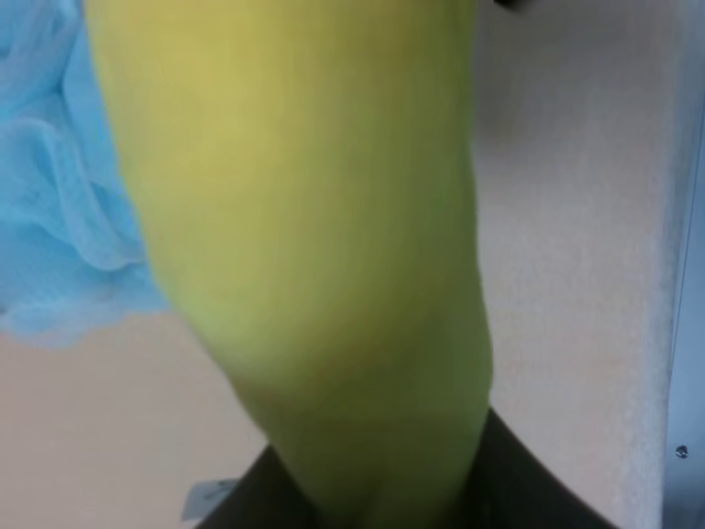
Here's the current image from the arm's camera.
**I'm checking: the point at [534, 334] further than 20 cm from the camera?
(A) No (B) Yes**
B

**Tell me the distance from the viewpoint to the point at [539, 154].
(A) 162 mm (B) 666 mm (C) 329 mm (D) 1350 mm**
C

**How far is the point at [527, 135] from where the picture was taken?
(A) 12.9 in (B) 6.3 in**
A

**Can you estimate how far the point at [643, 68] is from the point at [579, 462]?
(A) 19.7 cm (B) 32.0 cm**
A

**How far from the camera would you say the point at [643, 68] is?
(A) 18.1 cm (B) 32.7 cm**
B

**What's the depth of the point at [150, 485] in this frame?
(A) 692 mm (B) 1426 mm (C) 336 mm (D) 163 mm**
C

